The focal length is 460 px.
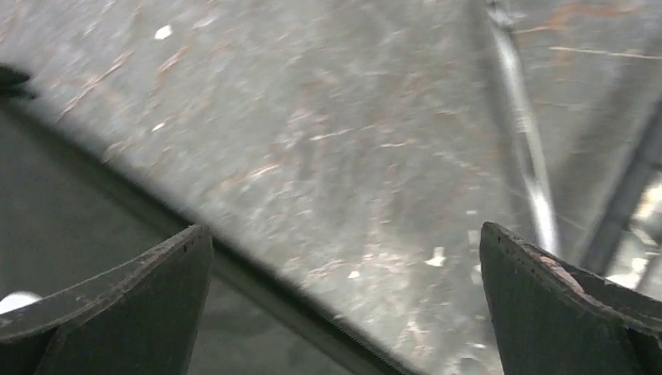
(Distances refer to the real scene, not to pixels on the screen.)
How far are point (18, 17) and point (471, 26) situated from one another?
28.0 centimetres

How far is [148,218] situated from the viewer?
272 mm

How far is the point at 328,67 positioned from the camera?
0.250m

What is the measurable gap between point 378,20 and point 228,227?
0.144 m

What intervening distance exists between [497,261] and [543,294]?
31mm

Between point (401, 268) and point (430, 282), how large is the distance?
17mm

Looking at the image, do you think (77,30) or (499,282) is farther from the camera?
(77,30)

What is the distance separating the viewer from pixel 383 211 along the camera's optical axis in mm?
250

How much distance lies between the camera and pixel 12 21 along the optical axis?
0.298 meters

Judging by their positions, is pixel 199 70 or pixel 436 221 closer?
pixel 436 221

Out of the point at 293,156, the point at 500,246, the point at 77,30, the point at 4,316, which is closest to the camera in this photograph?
the point at 4,316

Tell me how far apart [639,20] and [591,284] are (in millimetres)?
180

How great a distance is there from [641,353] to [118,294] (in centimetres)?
9.1

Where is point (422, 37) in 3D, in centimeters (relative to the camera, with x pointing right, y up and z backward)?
(4.8, 7.8, -23.5)

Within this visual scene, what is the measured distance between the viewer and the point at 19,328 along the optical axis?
0.239ft

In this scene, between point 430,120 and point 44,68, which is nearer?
point 430,120

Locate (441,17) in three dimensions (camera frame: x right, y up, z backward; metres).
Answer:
(0.057, 0.087, -0.232)

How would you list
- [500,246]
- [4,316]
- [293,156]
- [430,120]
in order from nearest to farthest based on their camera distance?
[4,316]
[500,246]
[430,120]
[293,156]

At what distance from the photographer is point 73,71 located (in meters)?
0.291

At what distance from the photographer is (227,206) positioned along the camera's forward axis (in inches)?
10.74

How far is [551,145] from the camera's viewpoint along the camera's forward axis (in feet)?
0.738

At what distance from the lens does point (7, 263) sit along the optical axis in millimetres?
284

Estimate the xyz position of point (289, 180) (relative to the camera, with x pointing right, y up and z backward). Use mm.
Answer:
(-23, 4, -262)
